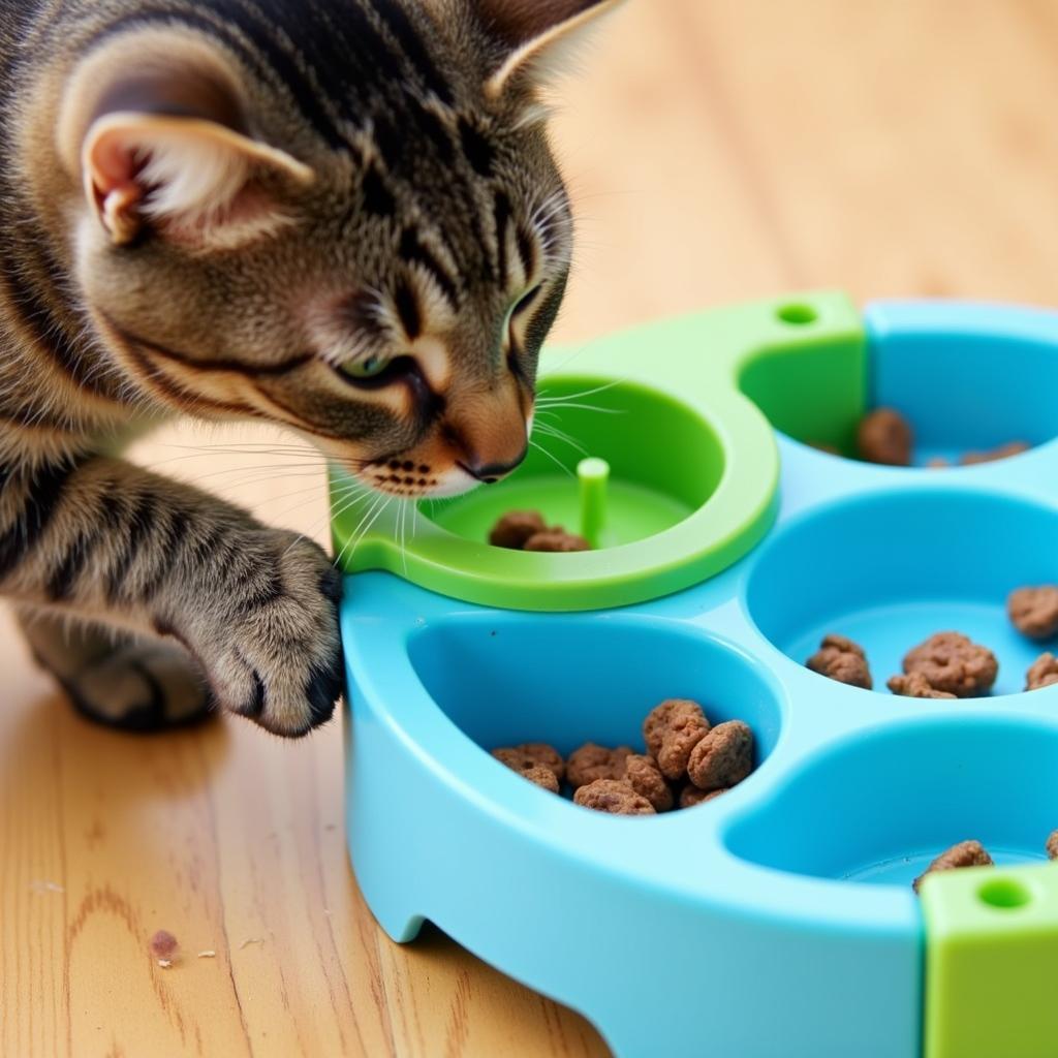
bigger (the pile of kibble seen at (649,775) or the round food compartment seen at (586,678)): round food compartment
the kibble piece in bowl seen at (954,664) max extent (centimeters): 1.9
